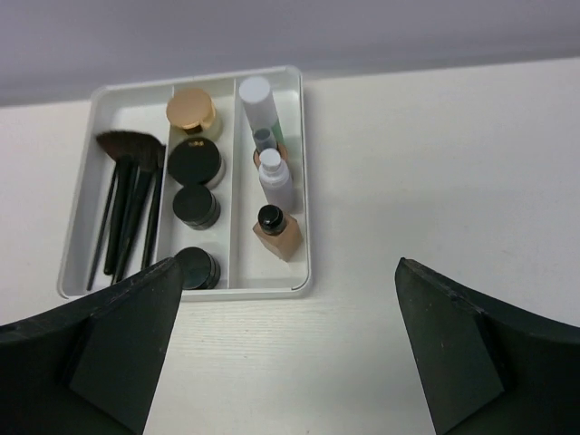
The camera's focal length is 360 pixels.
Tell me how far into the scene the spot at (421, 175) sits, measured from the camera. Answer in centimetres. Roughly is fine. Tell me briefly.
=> The z-distance from the camera to the spot at (421, 175) is 40cm.
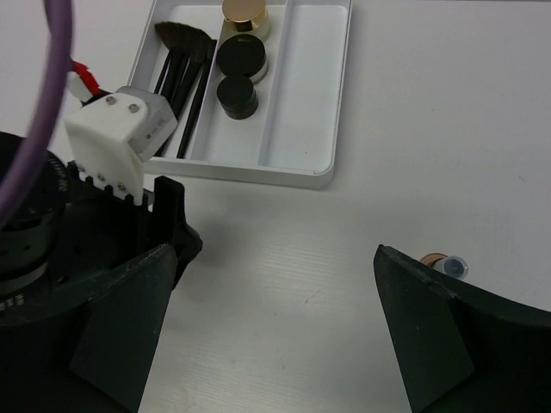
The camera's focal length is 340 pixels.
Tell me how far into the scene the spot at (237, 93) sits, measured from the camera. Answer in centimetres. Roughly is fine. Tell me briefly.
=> The z-distance from the camera to the spot at (237, 93) is 40cm.
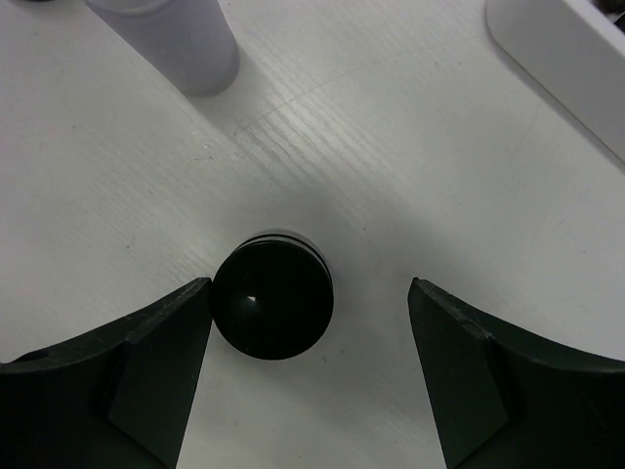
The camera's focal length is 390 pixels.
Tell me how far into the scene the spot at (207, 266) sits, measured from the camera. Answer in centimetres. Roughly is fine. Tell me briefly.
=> The z-distance from the camera to the spot at (207, 266) is 17cm.
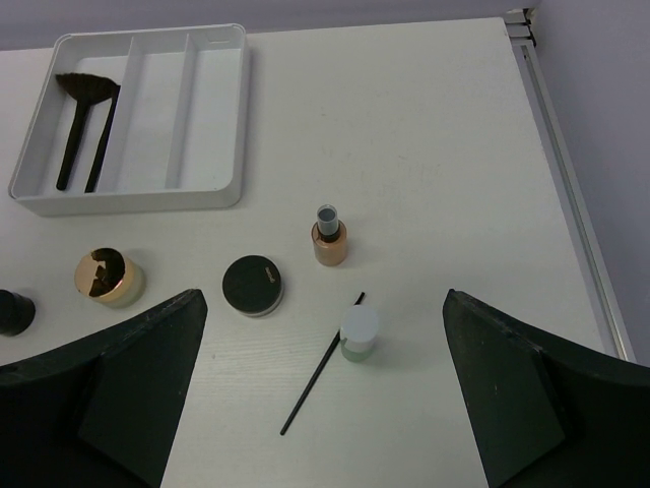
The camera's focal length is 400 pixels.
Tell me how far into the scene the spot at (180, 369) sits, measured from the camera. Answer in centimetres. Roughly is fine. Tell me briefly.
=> The z-distance from the camera to the spot at (180, 369) is 13cm.
